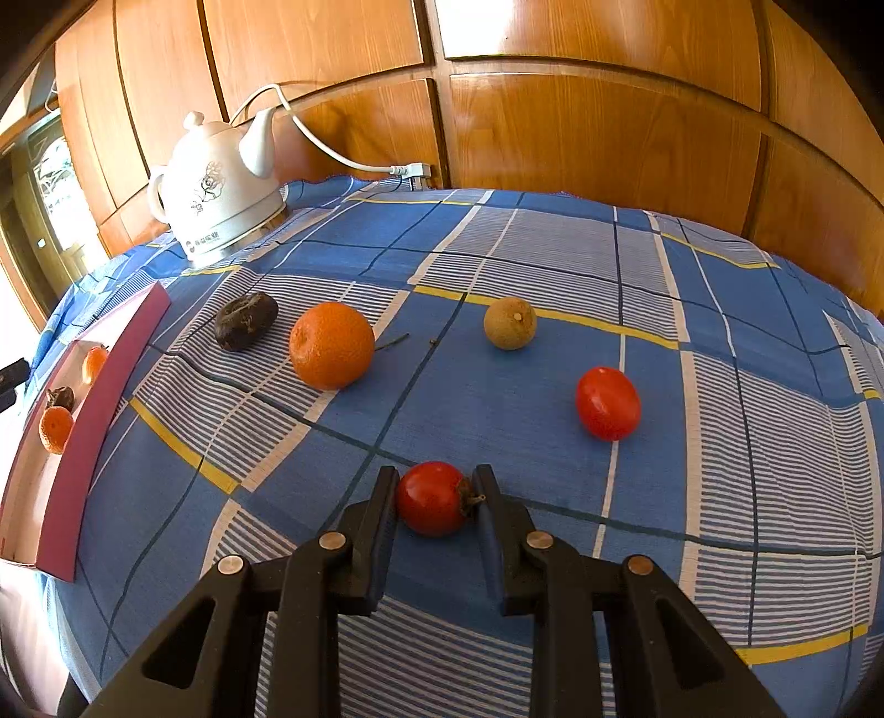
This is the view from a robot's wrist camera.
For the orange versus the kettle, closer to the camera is the orange.
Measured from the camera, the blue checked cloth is 114 mm away.
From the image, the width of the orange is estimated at 40 mm.
